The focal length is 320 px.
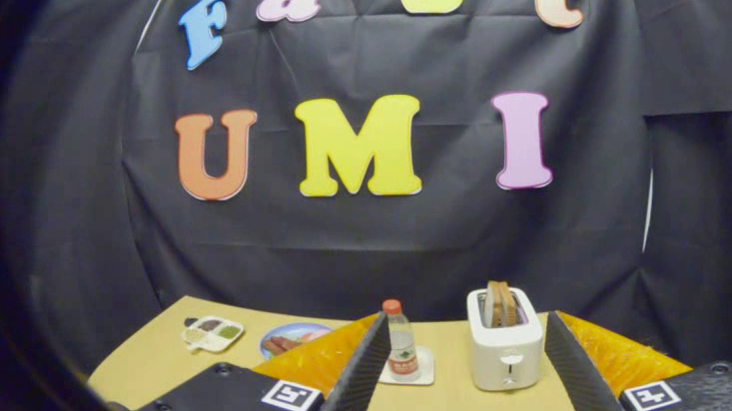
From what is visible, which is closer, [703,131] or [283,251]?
[703,131]

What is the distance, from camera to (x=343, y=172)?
90.4 cm

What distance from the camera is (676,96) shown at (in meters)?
0.50

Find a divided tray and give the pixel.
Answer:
[213,333]

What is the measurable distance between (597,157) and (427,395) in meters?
0.84

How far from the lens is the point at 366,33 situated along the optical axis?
828mm

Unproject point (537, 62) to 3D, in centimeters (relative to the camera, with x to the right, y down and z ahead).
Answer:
(47.2, -48.5, 75.0)

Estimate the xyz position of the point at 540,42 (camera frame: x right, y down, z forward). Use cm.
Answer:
(48.6, -56.8, 73.9)

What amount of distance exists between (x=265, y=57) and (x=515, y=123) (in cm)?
80.4

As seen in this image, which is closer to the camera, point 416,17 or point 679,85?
point 679,85

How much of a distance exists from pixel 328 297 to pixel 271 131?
0.59 meters

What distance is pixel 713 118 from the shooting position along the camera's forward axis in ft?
1.25

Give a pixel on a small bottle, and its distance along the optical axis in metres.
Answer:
[400, 341], 0.521 metres

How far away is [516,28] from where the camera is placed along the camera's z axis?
0.74 meters

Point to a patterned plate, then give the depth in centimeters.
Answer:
(292, 338), 74.1 centimeters

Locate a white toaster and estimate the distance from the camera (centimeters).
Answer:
[505,351], 43.3 centimeters

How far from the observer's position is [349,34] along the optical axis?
32.89 inches

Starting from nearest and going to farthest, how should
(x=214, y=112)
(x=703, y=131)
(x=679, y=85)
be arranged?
(x=703, y=131) → (x=679, y=85) → (x=214, y=112)

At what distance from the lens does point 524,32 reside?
0.74 m

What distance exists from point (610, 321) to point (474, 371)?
649mm

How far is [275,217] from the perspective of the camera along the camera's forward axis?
3.131 ft
